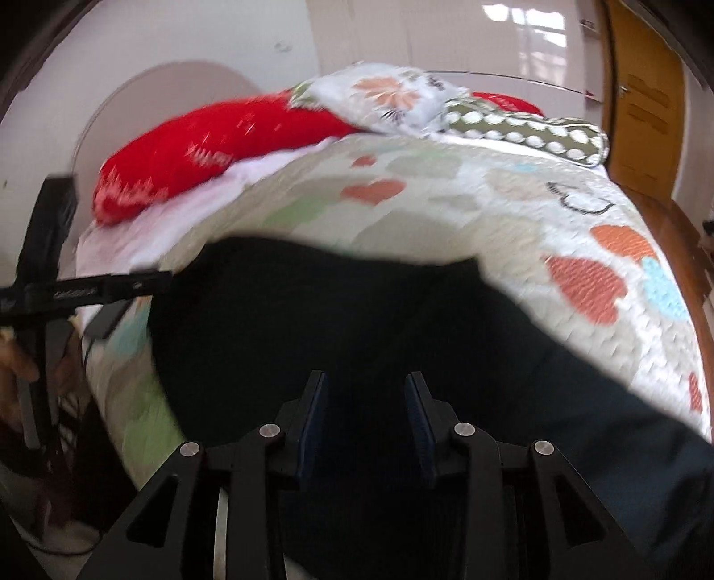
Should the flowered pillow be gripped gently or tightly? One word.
Gently

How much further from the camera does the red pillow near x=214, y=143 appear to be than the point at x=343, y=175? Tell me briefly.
Around 14.5cm deeper.

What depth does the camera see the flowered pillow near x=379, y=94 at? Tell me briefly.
The depth is 55.9cm.

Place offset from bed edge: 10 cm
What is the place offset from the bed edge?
The place offset from the bed edge is 10 cm.

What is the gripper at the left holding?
It is holding the edge of a black cloth.

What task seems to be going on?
Spreading or folding black fabric

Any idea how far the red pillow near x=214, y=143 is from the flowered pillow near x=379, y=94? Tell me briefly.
Best guess: 46.6cm.

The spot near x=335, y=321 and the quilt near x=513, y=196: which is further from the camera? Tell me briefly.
The quilt, I'd say.

